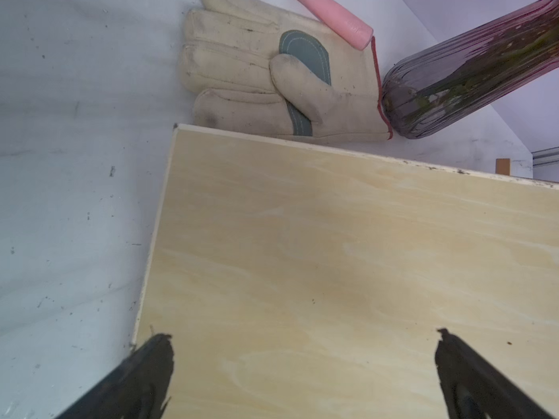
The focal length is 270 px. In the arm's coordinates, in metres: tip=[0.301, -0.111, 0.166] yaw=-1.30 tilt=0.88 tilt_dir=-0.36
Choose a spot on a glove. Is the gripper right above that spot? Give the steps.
Glove: pixel (282, 80)
Spot straight below the gripper: (263, 327)
Offset right in the image ≈ 0.053 m
Offset up in the image ≈ 0.187 m
Image right, in the arm's axes = (cos(yaw), sin(yaw)) = (cos(-1.30), sin(-1.30)) = (0.267, -0.964)
Image up, in the arm's axes = (-sin(yaw), cos(yaw)) = (0.964, 0.267)
Move = offset right × image right + offset up × image up = 0.053 × (0.267, -0.964) + 0.187 × (0.964, 0.267) = (0.194, -0.001) m
New position = tip + move = (0.301, -0.111) + (0.194, -0.001) = (0.495, -0.112) m
Distance to move = √(0.194² + (-0.001)²) = 0.194 m
Lined up (within 0.02 m)? 0.194 ≥ 0.02, so no
